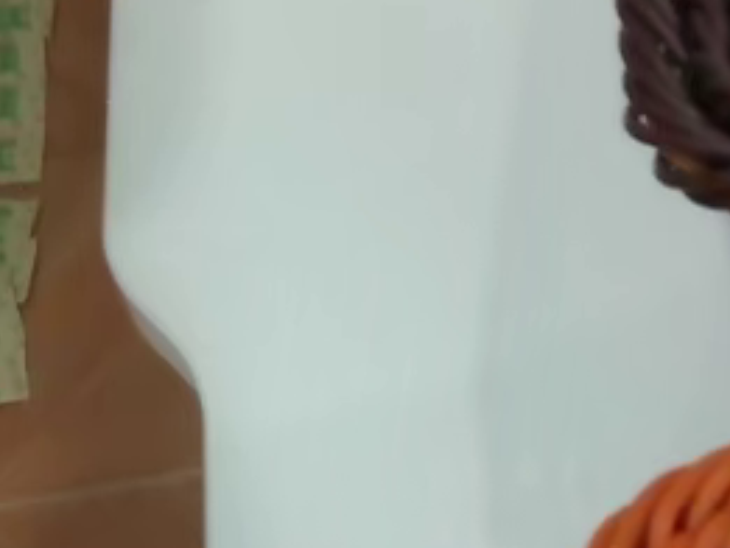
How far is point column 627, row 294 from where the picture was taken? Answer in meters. About 0.353 meters from the camera.
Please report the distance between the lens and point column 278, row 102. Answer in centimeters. Somewhere near 41.7 centimeters.
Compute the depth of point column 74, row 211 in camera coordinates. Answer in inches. It's roughly 61.2 inches from the lens.
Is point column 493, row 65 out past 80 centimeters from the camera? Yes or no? No.
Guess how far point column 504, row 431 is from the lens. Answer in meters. 0.337 meters from the camera.
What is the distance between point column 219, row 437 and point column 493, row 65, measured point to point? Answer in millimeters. Estimated: 117 millimeters.
